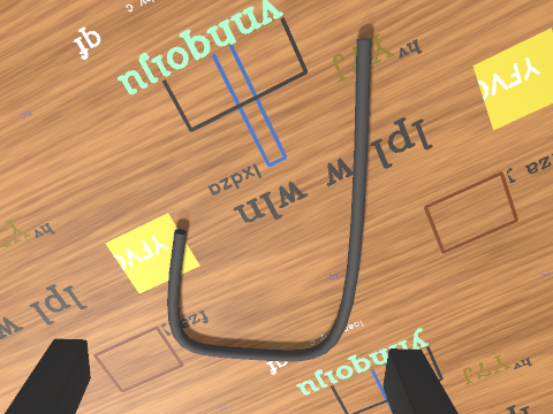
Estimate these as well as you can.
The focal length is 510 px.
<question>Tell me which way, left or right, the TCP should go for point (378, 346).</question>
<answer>right</answer>
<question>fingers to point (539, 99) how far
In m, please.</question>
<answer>0.18</answer>
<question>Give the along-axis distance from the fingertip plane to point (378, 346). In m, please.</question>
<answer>0.12</answer>
